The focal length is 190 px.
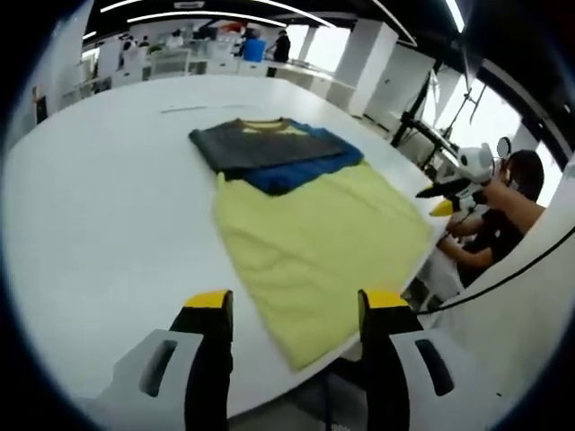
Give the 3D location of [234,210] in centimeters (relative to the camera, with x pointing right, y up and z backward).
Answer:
(-7.0, 0.2, -21.7)

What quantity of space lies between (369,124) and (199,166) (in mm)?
4550

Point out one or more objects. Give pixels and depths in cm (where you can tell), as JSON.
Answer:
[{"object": "white table", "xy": [108, 224]}, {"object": "garment", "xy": [314, 242], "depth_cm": 22.1}]

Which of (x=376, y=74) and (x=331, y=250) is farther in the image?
(x=376, y=74)

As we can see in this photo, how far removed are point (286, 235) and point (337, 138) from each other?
0.32m

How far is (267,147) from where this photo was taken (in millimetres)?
324

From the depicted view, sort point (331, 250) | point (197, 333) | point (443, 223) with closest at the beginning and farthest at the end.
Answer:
1. point (197, 333)
2. point (331, 250)
3. point (443, 223)

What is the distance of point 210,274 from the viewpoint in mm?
159

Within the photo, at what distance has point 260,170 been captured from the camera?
276 millimetres

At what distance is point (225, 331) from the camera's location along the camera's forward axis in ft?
0.22

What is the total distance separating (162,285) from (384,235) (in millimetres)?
289

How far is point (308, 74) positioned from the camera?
2360 mm

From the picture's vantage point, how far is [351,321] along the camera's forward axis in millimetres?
164

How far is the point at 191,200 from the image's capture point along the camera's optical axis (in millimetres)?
208

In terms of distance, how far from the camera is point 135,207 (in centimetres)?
17.1

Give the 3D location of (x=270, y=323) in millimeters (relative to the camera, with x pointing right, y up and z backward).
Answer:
(-21, -97, -146)

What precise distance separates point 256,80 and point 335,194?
876 millimetres

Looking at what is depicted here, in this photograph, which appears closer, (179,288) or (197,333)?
(197,333)
